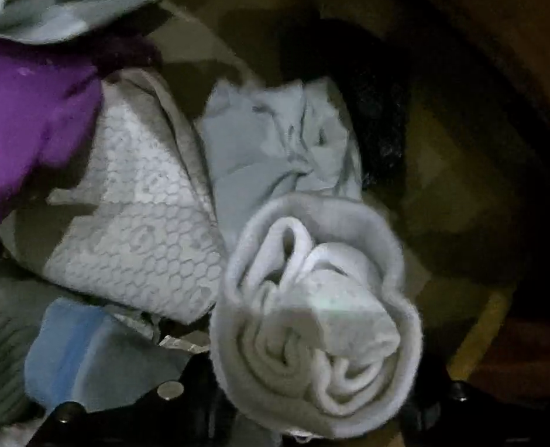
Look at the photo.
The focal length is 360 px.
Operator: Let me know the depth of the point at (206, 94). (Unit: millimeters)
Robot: 186 millimeters
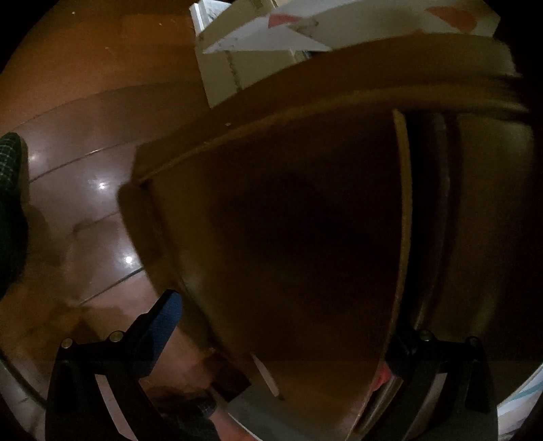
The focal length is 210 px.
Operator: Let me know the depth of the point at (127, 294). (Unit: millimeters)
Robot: 103 millimeters
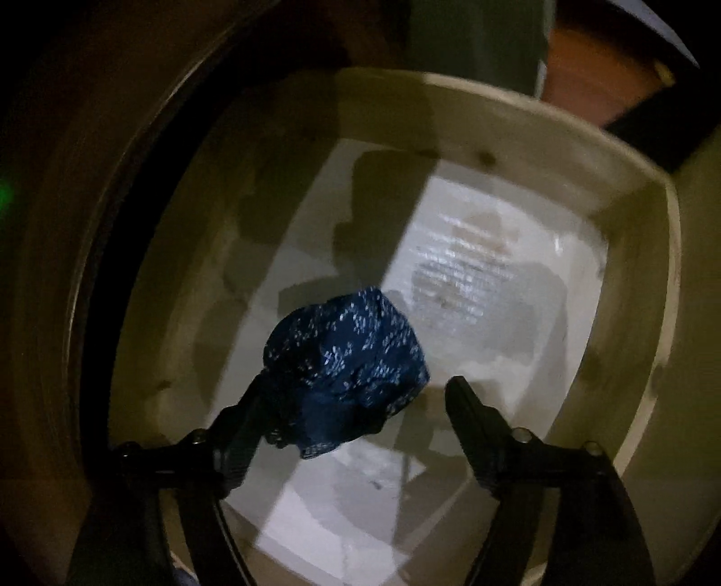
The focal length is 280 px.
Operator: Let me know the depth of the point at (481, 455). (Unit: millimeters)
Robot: 76 millimeters
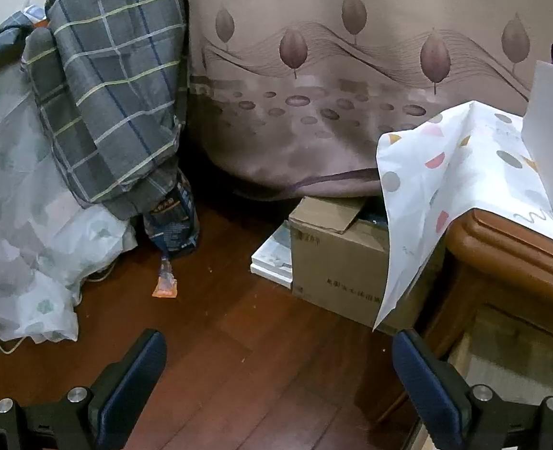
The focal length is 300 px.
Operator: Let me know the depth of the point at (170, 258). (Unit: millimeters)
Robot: 844 millimeters
